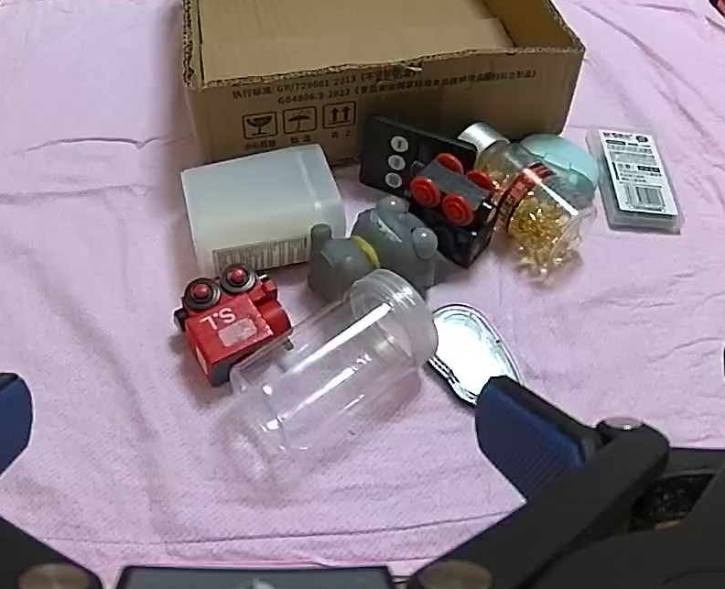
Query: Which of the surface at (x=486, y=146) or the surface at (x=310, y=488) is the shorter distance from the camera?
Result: surface at (x=310, y=488)
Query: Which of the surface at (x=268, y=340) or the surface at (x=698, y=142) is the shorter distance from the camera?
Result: surface at (x=268, y=340)
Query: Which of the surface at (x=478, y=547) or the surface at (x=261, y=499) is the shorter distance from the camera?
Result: surface at (x=478, y=547)
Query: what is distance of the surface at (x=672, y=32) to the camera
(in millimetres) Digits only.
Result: 559
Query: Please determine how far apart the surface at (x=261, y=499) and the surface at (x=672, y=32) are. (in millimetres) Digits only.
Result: 539
